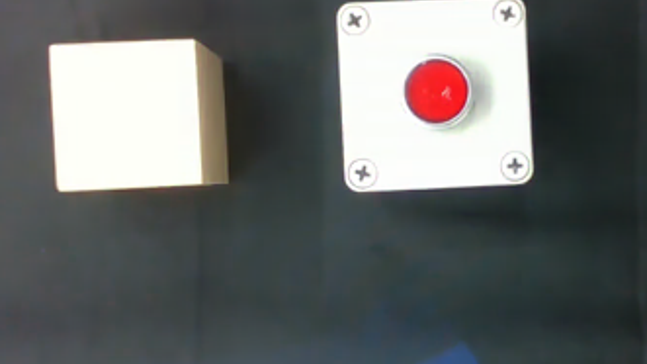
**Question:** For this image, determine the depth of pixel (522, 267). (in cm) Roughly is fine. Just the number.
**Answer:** 41

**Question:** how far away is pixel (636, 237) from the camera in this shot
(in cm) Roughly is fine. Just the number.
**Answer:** 41

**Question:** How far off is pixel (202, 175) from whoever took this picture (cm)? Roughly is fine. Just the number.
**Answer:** 37

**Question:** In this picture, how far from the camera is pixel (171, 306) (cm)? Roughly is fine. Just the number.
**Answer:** 43

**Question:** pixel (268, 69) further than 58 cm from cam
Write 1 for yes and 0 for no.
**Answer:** 0

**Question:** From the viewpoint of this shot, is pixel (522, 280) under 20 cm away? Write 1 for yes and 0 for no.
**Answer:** 0

